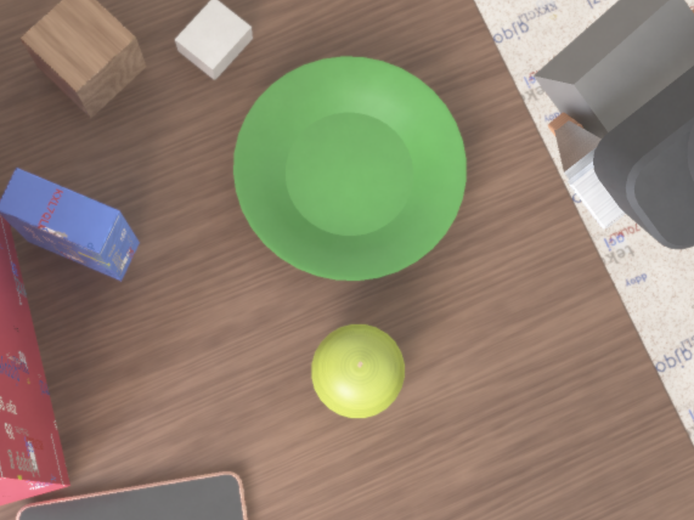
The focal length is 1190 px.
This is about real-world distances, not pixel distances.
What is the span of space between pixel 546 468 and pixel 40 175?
39.0 cm

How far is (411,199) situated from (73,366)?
0.25m

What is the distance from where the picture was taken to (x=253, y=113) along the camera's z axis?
799 mm

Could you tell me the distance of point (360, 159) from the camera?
81.3 cm

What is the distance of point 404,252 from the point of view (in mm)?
787

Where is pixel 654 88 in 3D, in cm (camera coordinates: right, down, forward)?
(12.7, -7.1, 49.0)

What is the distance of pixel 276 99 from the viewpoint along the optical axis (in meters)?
0.81

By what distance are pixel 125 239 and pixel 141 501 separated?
16.6 centimetres

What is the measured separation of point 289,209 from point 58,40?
18.6 centimetres

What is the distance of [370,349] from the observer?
73.6 cm

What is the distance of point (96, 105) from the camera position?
2.647ft

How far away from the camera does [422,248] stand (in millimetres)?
784

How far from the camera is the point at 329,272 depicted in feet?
2.56

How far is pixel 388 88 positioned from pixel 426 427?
231 millimetres

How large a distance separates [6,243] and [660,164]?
19.41 inches

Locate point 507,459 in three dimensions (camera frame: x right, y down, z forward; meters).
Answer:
(0.105, 0.131, 0.777)

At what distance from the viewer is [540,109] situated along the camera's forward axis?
1525mm

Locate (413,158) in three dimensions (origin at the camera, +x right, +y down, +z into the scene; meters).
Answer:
(0.046, -0.069, 0.813)
